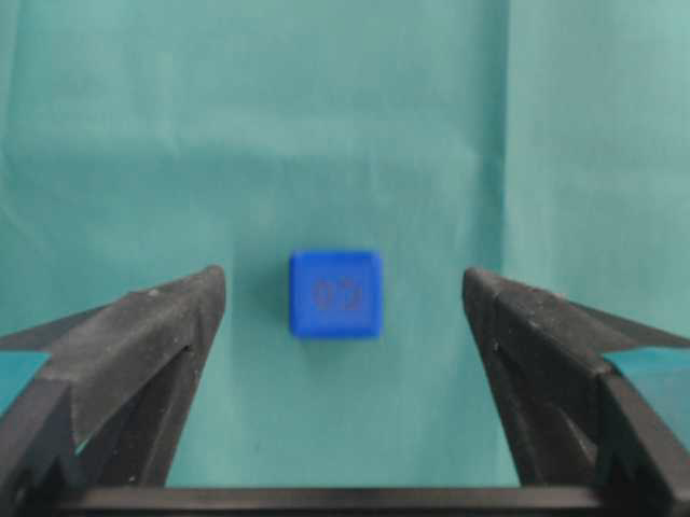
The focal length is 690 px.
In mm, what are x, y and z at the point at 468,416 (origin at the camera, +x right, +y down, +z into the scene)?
(67, 80, 340)

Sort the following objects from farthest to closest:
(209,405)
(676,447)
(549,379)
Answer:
(209,405), (549,379), (676,447)

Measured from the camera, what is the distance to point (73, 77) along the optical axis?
0.342 m

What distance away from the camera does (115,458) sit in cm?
12.5

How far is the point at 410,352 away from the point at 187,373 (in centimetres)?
21.3

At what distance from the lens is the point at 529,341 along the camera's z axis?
12.4 cm

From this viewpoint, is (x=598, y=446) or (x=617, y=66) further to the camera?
(x=617, y=66)

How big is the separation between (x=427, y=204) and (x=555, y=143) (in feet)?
0.242

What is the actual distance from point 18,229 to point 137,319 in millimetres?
251

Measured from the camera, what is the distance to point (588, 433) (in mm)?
105

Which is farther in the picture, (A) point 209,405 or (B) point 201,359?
(A) point 209,405

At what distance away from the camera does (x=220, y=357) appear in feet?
1.105

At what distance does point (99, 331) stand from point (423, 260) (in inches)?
9.93

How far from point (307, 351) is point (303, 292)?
2.01 inches

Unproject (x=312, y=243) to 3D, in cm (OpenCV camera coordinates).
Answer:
(-1.0, -0.5, 34.5)

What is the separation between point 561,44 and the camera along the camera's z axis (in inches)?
13.95

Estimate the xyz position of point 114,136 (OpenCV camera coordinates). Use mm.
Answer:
(-109, -59, 342)

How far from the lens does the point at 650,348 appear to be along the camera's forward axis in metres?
0.105

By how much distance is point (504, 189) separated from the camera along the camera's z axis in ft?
1.152

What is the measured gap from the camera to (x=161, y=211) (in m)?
0.341

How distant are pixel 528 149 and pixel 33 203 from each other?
0.250 m

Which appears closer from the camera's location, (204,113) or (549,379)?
(549,379)

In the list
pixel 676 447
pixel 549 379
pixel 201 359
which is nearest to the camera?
pixel 676 447
